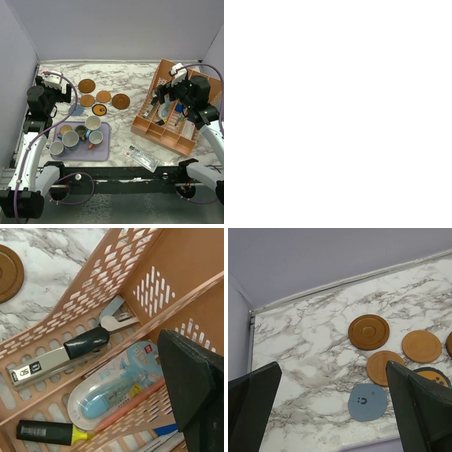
Sideways, where's the stapler at pixel (57, 359) compared to the fingertips, in centimetres? Round it. Write numbers in words. Four centimetres left.
How far in front of the end effector tip, along its axis, is the stapler at pixel (57, 359), in centimetres? Round it. Write numbers in words. Nine centimetres.
